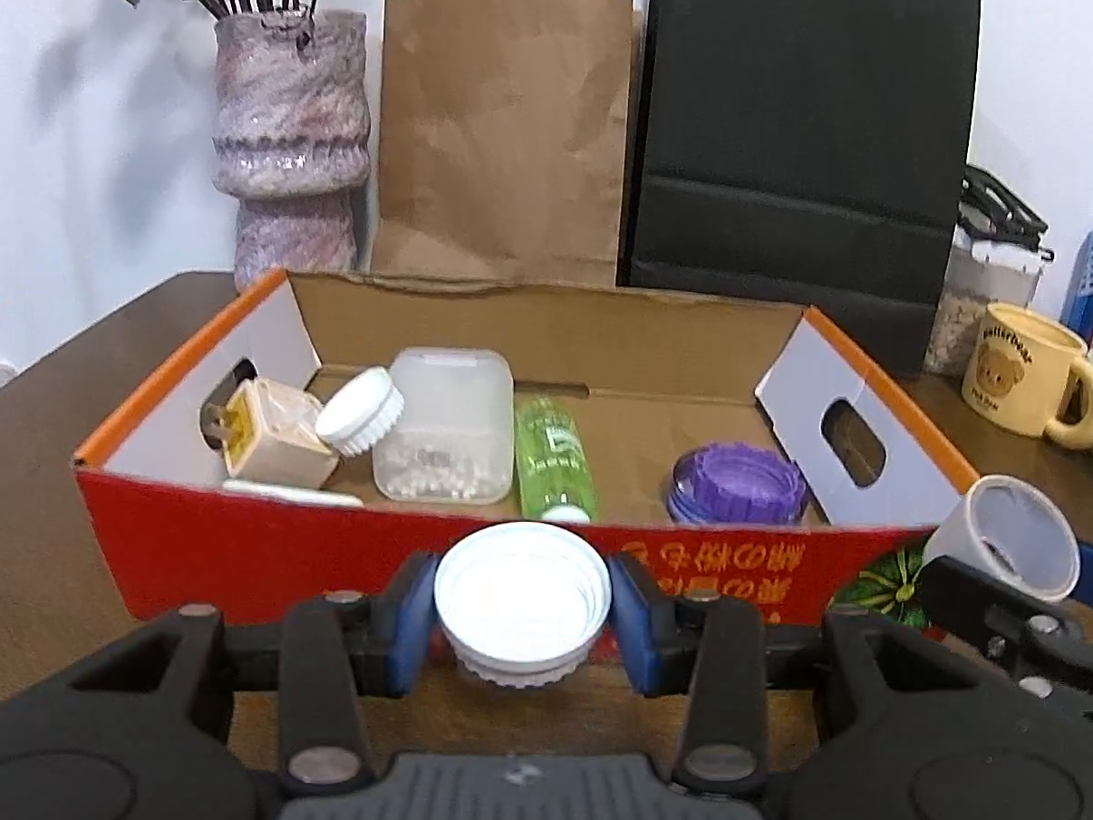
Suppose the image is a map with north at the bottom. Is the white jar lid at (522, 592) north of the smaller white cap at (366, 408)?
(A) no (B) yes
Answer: B
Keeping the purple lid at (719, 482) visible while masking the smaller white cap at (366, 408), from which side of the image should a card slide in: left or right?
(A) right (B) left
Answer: B
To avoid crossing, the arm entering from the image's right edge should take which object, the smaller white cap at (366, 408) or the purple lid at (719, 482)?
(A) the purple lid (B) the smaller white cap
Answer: A
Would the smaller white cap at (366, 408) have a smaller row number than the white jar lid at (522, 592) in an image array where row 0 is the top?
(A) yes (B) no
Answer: A
